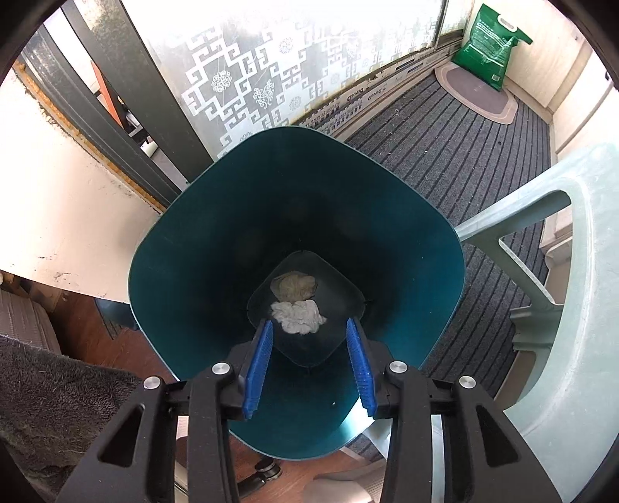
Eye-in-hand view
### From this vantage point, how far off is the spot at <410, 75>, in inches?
Around 21.0in.

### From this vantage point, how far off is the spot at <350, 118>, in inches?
Around 18.9in.

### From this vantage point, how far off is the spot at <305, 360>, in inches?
Around 15.5in.

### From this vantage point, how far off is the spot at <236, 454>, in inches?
Around 18.8in.

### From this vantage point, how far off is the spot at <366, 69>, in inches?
Around 15.6in.

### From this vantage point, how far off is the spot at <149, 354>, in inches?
Around 22.0in.

